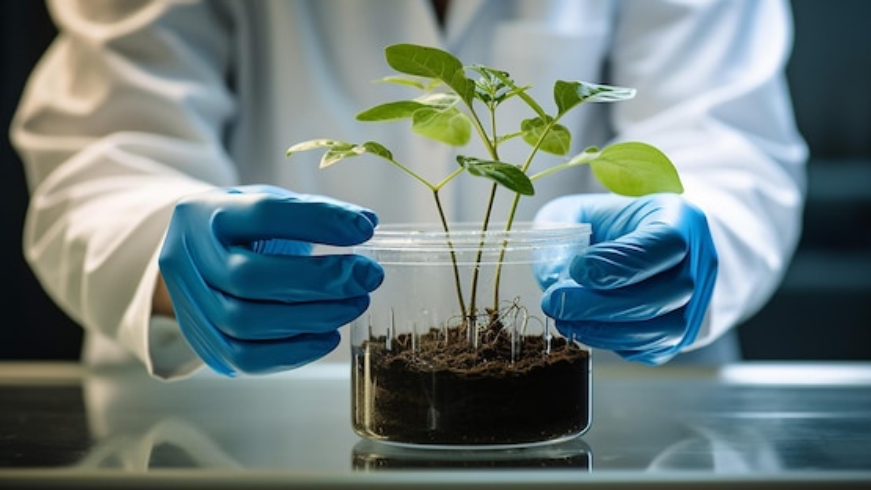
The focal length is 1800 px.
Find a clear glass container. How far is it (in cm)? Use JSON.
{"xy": [468, 340], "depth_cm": 85.3}
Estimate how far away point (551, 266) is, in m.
0.89
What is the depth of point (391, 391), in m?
0.85
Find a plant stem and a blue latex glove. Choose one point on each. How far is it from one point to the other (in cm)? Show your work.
Plant stem: at (452, 253), depth ≈ 85.3 cm
Blue latex glove: at (266, 275), depth ≈ 88.9 cm
Offset across the image ≈ 9.4 cm
Depth offset = 88.9 − 85.3 = 3.6 cm
Distance = √(offset across the image² + depth offset²) = √(9.4² + 3.6²) = 10.1 cm
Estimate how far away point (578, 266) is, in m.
0.89
